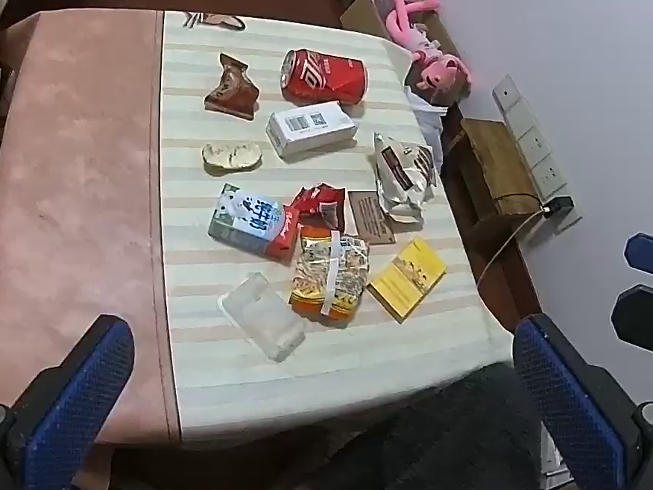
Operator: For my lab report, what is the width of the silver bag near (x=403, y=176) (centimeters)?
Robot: 7.5 cm
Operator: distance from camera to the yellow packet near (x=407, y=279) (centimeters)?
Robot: 52.3 cm
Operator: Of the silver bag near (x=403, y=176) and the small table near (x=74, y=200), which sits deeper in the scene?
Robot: The silver bag
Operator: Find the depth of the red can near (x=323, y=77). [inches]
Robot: 23.5 in
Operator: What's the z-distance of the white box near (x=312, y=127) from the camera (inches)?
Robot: 22.2 in
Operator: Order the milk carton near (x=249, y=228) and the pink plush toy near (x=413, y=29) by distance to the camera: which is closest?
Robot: The milk carton
